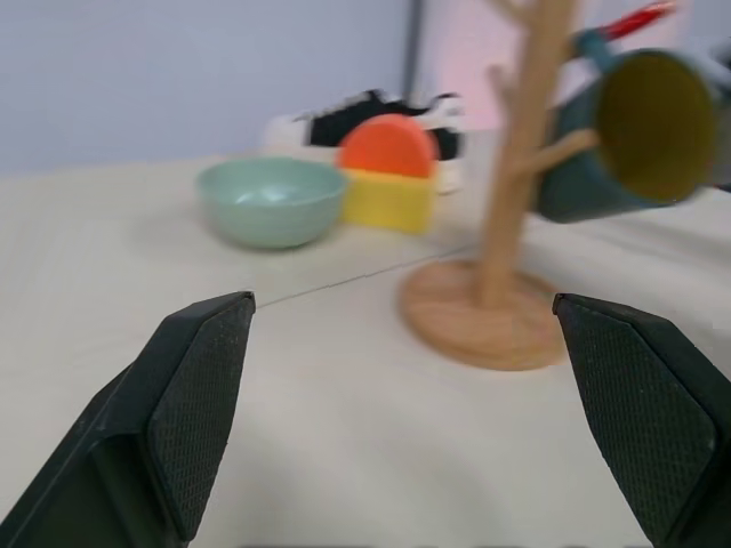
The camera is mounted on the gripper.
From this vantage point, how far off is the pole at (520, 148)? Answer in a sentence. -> I'd say 10 inches.
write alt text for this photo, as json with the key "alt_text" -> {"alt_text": "view from a gripper of a pale table with a green bowl, orange and yellow shapes, and a mug hanging on a wooden rack"}
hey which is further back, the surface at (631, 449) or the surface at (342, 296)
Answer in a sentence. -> The surface at (342, 296) sits farther back.
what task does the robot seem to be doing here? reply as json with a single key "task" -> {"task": "unclear, but the open gripper is near a wooden rack, so it may be handling things on or around it"}
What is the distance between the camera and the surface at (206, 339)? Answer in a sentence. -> The depth is 3 inches.
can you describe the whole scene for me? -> an open black gripper reaches over a pale tabletop with nothing between its fingers. ahead of it there's a wooden rack with a blue-green mug hanging on it, plus a light green bowl and some orange and yellow shapes that look like blocks. a black and white object sits behind them, in front of a pale bluish wall.
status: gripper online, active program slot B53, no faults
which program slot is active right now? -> the active program slot is B53.
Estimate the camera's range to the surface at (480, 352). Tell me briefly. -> About 11 inches.
